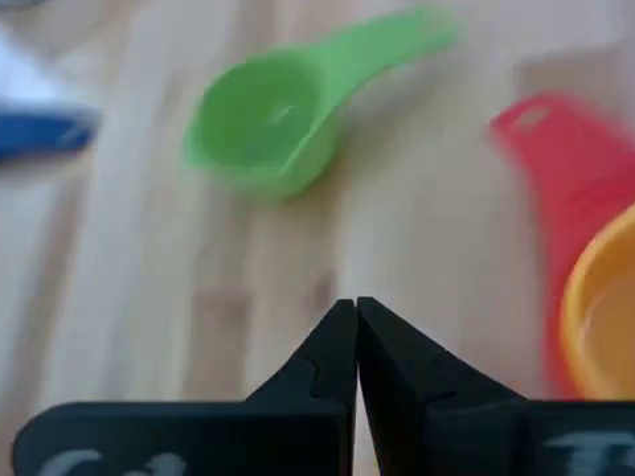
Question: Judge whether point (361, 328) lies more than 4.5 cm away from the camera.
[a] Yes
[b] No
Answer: a

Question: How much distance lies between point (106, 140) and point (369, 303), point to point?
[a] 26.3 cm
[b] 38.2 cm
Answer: a

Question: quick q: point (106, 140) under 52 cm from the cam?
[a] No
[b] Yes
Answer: b

